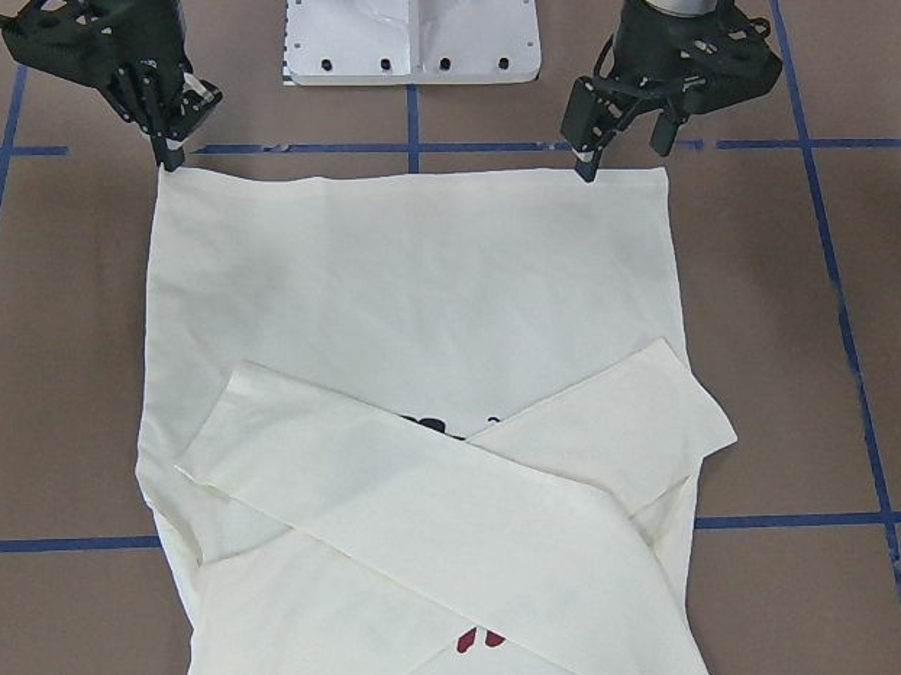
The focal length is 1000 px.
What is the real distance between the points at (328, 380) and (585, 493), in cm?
24.7
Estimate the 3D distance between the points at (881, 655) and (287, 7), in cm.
85.8
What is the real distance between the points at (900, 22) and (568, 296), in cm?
53.0
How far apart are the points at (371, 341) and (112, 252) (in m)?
0.260
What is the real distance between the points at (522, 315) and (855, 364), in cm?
31.0
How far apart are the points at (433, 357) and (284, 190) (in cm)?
23.0
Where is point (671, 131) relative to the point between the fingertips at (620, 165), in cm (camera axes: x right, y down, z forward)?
4.3, -2.7, -1.6
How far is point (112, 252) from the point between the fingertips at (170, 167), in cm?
9.9
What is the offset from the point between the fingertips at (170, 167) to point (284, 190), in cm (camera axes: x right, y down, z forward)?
9.2, 0.9, 5.8
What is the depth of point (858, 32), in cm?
108.9
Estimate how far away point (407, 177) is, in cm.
97.6
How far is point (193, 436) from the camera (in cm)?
85.7
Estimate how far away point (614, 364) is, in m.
0.906
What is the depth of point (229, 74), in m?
1.022
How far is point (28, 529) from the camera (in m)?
0.820
